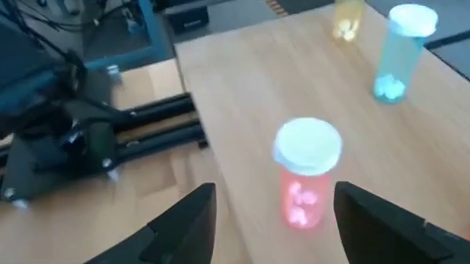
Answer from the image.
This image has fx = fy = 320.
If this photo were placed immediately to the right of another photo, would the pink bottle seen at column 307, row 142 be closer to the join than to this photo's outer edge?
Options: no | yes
no
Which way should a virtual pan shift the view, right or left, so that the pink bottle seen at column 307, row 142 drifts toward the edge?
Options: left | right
left
